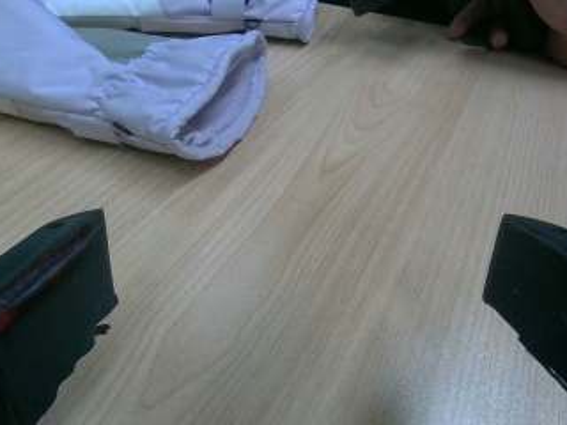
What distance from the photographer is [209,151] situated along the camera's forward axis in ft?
0.62

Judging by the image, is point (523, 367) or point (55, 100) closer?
point (523, 367)

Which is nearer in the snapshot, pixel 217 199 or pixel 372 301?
pixel 372 301

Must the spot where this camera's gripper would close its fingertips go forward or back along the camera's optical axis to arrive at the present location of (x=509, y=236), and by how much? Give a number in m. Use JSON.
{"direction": "back", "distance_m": 0.027}

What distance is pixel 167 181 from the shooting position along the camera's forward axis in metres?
0.18

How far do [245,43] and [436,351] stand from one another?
173 mm

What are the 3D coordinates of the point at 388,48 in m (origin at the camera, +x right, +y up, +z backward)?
(0.083, 0.129, -0.308)

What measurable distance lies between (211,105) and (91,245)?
13.6cm

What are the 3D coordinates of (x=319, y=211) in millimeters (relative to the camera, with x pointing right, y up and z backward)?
(16, 0, -174)

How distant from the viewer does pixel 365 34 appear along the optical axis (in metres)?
0.33

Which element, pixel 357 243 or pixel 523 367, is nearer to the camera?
pixel 523 367

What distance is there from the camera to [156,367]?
0.394 feet

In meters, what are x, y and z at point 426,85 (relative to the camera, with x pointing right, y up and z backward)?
(0.096, 0.086, -0.265)

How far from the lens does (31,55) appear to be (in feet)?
0.64

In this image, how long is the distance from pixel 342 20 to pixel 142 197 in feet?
0.89

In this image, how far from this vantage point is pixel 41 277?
6.3 centimetres

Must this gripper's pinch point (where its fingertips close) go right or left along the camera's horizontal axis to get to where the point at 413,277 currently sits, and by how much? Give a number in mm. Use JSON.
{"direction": "right", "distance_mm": 47}

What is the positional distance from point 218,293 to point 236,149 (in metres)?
0.09

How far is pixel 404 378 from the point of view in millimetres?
122

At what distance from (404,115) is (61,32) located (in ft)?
0.66

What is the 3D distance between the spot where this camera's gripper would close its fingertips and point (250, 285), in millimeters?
39

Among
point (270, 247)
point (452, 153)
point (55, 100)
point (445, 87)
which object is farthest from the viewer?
point (445, 87)

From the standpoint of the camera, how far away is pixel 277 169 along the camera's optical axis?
195mm

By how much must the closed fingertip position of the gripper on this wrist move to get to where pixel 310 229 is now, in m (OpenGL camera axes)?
(0.008, 0.000, -0.052)

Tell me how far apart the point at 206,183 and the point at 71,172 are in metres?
0.07

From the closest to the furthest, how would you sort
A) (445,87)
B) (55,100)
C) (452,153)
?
(55,100), (452,153), (445,87)

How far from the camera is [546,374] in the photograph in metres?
0.13
